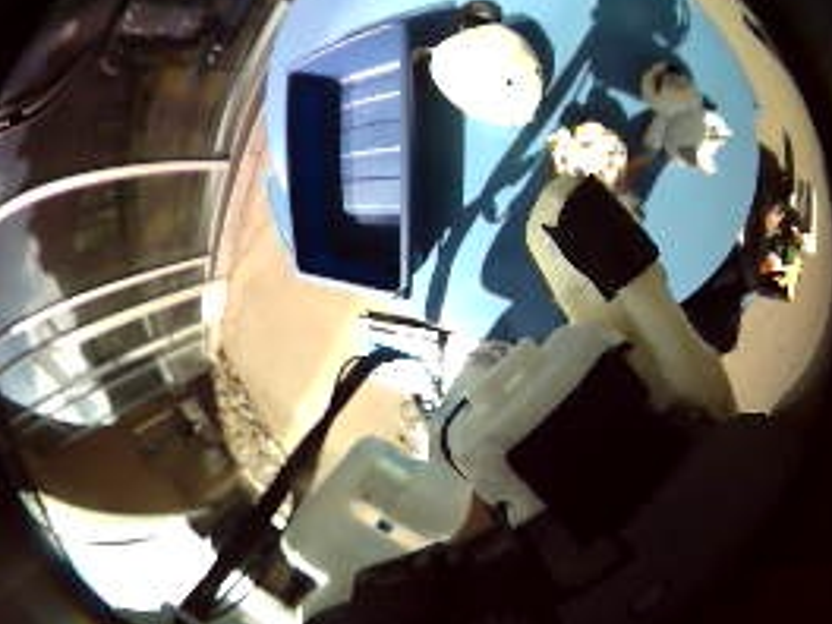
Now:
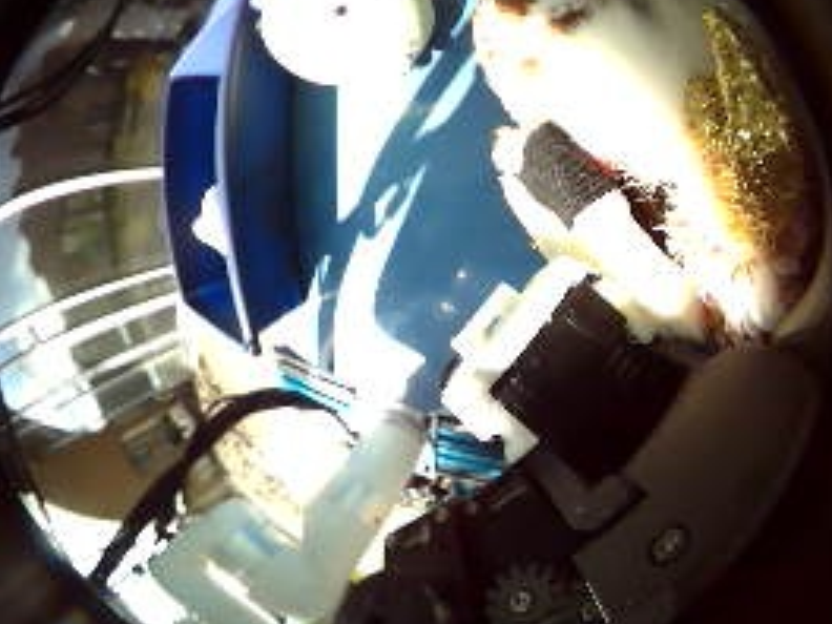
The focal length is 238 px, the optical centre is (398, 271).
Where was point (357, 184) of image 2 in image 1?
[481, 179]
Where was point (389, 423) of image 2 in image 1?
[475, 363]
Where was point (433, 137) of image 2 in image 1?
[534, 156]
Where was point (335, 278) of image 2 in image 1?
[456, 244]
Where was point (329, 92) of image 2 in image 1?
[457, 114]
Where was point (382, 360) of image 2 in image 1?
[487, 302]
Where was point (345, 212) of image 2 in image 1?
[470, 197]
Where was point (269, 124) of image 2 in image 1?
[416, 130]
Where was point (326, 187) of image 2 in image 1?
[454, 179]
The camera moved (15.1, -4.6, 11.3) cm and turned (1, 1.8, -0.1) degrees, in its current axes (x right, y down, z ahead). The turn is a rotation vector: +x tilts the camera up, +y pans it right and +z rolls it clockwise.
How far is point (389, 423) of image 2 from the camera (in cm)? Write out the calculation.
Match in image 1: (475, 363)
Lens distortion: too large to triangulate
Depth ≈ 32.6 cm
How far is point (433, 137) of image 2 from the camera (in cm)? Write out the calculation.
Match in image 1: (534, 156)
Lens distortion: too large to triangulate
Depth ≈ 17.7 cm
